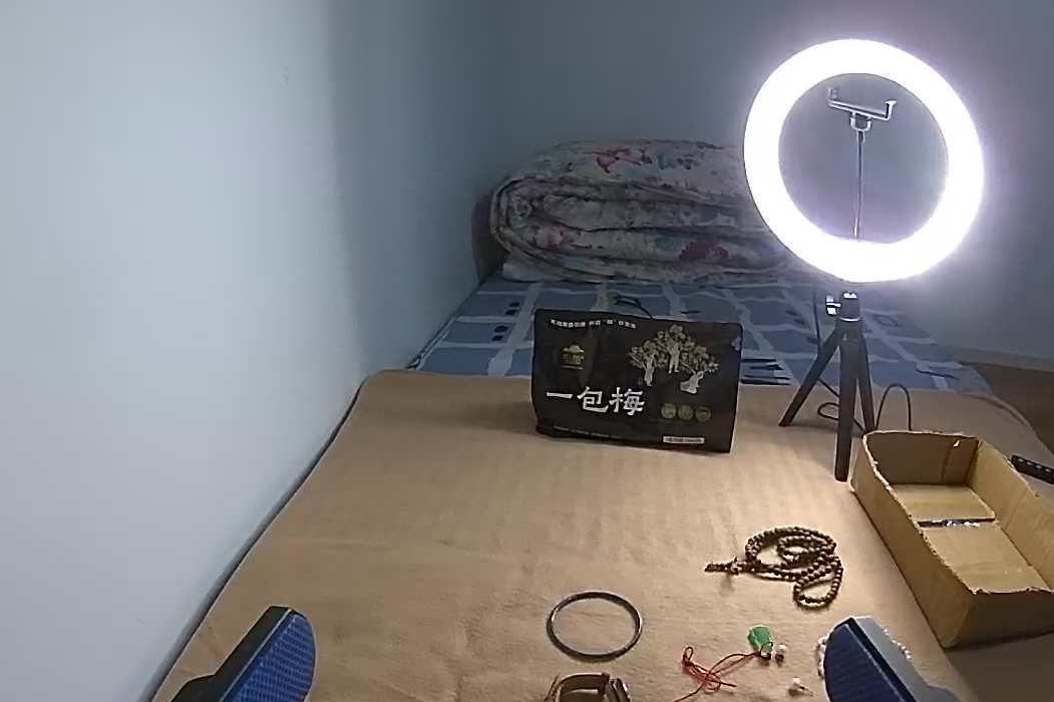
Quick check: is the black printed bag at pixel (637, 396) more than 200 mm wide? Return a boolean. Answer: False
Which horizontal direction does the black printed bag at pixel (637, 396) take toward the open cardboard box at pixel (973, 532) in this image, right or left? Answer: Right.
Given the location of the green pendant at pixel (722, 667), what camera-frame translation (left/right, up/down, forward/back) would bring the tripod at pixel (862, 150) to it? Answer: 197 mm to the left, then 470 mm down, then 118 mm back.
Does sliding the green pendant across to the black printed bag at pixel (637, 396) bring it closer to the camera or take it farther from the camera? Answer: Farther.
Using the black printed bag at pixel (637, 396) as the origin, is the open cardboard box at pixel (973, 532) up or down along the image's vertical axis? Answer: Down.
